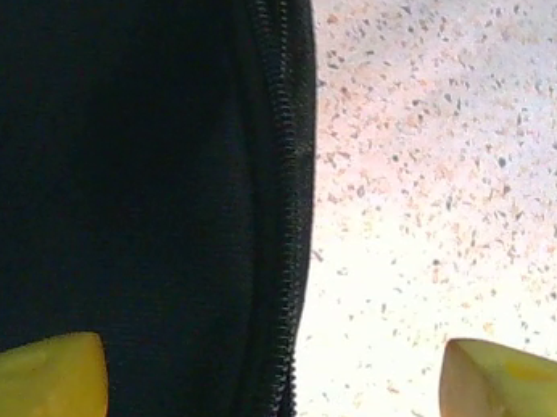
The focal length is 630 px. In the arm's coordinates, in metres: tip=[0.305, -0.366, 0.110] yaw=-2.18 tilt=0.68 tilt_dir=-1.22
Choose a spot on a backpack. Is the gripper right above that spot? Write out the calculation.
Backpack: at (33, 44)
Spot straight below the gripper: (154, 292)
Gap right in the image ≈ -0.030 m
Gap up in the image ≈ 0.063 m
Image right, in the arm's axes = (cos(yaw), sin(yaw)) = (cos(-2.18), sin(-2.18)) = (-0.572, -0.820)
Image up, in the arm's axes = (-sin(yaw), cos(yaw)) = (0.820, -0.572)
Move = gap right × image right + gap up × image up = -0.030 × (-0.572, -0.820) + 0.063 × (0.820, -0.572) = (0.069, -0.011) m
Target = tip + move = (0.305, -0.366) + (0.069, -0.011) = (0.374, -0.377) m
Length of the move = √(0.069² + (-0.011)²) = 0.070 m
Lined up (within 0.02 m)? 0.070 ≥ 0.02, so no
